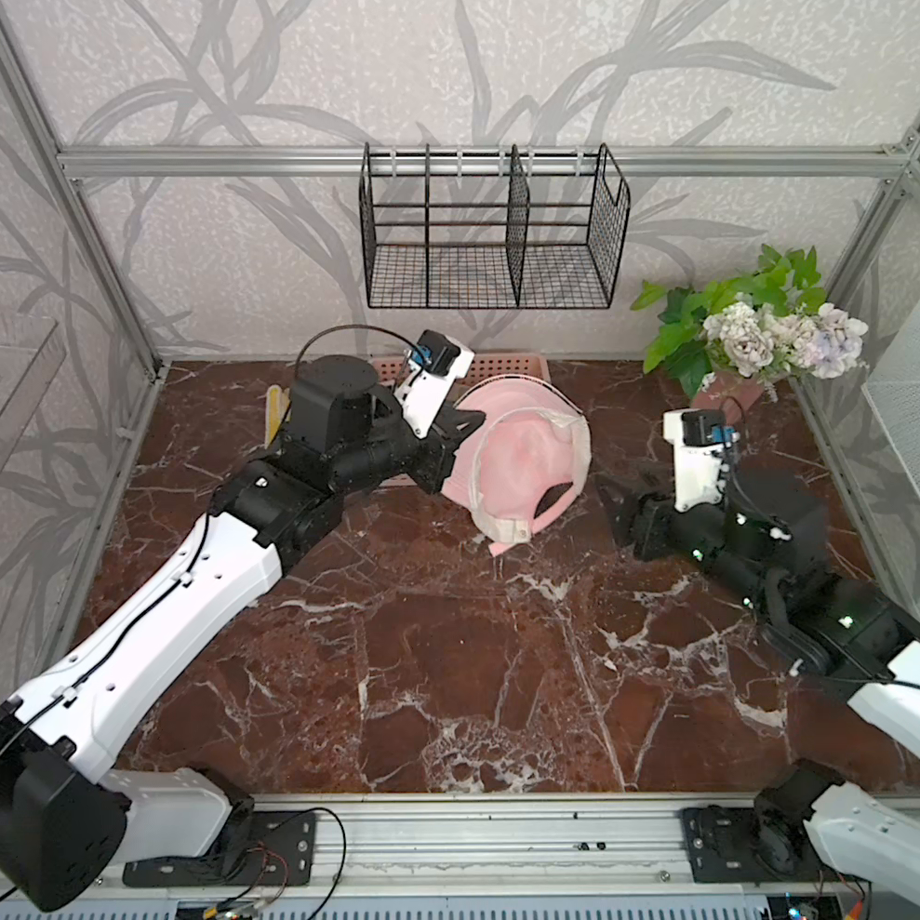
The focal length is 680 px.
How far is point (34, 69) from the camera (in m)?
0.875
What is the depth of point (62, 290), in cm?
101.5
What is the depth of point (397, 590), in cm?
95.6
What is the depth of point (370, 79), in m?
0.901
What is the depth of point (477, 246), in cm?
112.5
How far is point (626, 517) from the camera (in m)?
0.641
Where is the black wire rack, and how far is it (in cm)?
(444, 229), 107.5 cm
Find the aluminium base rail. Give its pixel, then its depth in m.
(446, 843), 0.766 m
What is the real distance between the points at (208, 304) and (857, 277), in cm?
107.4
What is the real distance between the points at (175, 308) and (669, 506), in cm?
91.5
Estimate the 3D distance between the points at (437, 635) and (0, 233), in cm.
77.0
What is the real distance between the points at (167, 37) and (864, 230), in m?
1.022
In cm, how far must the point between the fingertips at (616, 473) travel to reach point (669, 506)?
10.6
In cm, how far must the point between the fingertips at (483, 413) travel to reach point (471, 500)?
12.4
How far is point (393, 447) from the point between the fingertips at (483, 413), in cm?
13.2
